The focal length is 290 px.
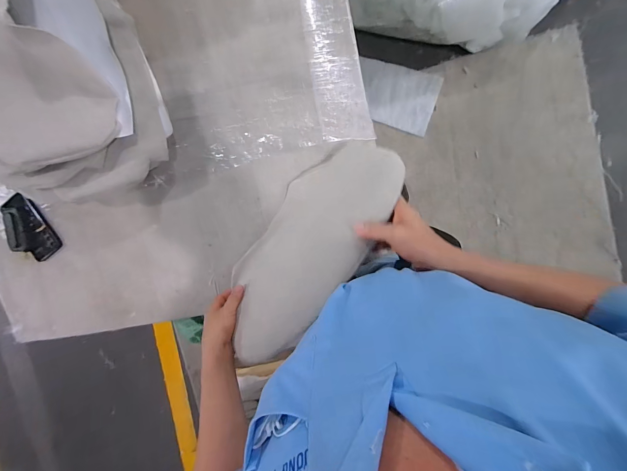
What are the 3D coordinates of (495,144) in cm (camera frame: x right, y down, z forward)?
(79.7, -39.7, 126.3)

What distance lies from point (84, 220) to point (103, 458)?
5.672 feet

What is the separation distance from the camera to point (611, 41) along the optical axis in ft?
3.962

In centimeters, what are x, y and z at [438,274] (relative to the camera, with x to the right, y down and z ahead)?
(15.7, 4.9, 36.4)

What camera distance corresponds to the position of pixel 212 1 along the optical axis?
2.038 ft

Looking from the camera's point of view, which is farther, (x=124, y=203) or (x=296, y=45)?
(x=124, y=203)

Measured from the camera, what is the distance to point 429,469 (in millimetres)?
183

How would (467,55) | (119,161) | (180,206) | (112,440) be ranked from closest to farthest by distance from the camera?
(119,161) → (180,206) → (467,55) → (112,440)

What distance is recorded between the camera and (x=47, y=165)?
0.522 metres

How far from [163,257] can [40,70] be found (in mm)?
419

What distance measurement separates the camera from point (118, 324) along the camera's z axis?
2.312 feet

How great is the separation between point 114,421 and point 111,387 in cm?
20.1

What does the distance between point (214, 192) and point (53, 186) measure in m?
0.291

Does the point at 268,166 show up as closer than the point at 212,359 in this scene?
No

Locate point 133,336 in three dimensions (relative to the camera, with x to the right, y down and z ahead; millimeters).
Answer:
(-971, 544, 1560)

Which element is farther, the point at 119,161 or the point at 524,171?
the point at 524,171

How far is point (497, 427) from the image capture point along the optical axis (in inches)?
6.72

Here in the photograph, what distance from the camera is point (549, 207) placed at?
4.243ft

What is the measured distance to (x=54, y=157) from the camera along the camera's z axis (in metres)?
0.521

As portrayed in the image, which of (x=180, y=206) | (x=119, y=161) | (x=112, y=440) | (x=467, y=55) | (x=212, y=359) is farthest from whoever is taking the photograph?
(x=112, y=440)

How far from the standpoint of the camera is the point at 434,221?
1.355 meters

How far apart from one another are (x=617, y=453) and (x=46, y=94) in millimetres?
844

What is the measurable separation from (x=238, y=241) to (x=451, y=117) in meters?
1.114
